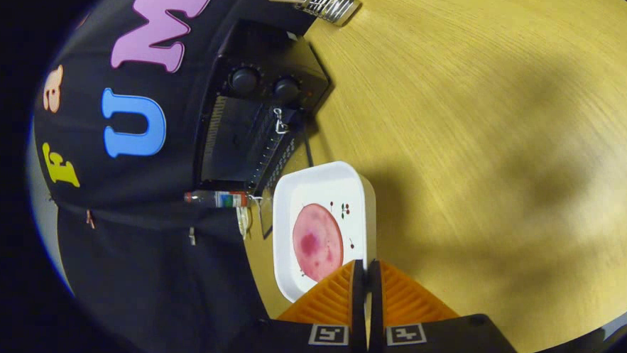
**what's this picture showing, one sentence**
A wrist-camera view of an orange-fingered gripper at a white tray holding a round pink item, on a wooden table with a black device and a dark cloth with colorful letters nearby.

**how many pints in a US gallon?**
8 pints

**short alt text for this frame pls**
Gripper over white tray on wooden table

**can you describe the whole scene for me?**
A gripper with orange ribbed fingers and square black-and-white markers reaches toward a white tray on a light wooden table. The tray holds a round pink item and a few small dark bits. Behind it are a black device with two knobs and a dark cloth with colorful letters on it.

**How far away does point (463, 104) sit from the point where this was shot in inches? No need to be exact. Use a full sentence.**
From the lens, point (463, 104) is about 6 in away.

